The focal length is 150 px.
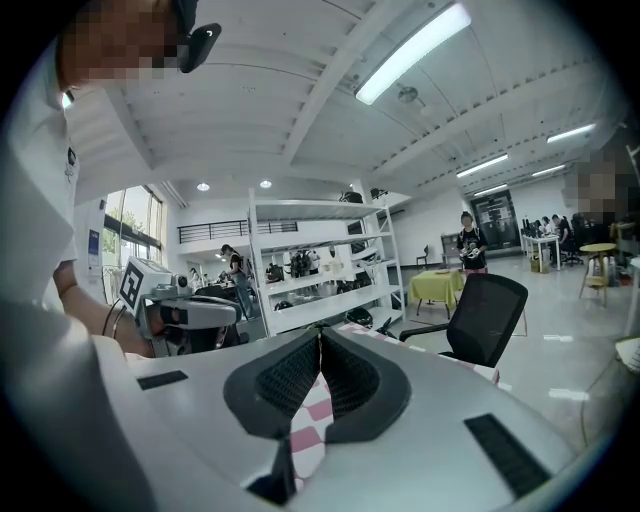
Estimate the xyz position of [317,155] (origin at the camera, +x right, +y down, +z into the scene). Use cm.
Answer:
(-6.2, -164.9, 220.6)

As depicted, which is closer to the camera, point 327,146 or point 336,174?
point 327,146

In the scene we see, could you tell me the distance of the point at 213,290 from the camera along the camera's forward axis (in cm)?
134.2

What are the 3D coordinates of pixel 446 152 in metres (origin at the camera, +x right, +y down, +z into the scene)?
(2.488, -2.059, 2.121)

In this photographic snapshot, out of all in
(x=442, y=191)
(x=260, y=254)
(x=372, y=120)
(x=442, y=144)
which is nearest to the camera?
(x=260, y=254)

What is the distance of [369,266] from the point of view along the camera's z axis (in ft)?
6.077

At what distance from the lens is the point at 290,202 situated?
1.469m

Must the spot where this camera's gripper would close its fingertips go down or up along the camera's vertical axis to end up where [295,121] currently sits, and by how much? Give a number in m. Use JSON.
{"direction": "up", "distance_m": 1.672}

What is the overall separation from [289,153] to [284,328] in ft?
7.178

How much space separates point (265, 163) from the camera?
195.4 cm

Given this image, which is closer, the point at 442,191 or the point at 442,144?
the point at 442,144

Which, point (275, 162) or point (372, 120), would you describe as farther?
point (275, 162)

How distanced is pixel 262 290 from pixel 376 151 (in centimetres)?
276.5

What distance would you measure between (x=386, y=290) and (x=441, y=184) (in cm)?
386.8

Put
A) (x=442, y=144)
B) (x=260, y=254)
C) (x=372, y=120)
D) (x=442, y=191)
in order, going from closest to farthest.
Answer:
(x=260, y=254) < (x=372, y=120) < (x=442, y=144) < (x=442, y=191)

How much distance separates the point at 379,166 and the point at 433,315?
2940mm

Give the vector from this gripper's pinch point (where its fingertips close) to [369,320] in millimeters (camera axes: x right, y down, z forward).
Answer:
(652, 813, 1773)

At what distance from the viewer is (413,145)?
2011 mm

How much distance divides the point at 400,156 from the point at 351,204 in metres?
1.655

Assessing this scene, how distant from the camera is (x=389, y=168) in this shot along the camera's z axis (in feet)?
8.411

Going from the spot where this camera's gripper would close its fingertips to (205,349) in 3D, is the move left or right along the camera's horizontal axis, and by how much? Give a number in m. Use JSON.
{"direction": "left", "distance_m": 0.168}

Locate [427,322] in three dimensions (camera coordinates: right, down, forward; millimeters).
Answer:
(1596, 1002, 1885)

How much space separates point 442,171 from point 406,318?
3.612m

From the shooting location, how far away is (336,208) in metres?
1.854

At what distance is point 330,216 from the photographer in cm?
221.2

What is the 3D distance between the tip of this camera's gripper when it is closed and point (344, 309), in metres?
1.661

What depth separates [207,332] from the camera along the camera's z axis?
17.0 cm
